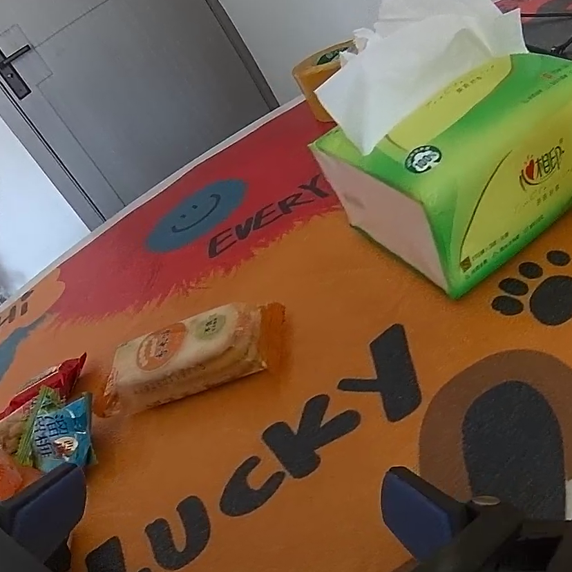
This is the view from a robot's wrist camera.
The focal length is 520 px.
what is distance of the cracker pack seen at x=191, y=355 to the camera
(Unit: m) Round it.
0.24 m

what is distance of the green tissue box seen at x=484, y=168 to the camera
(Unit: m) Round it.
0.17 m

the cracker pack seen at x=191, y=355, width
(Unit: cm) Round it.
4 cm

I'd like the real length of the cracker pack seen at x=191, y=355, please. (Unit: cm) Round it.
9 cm

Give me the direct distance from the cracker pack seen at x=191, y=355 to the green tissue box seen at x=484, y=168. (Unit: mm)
151 mm

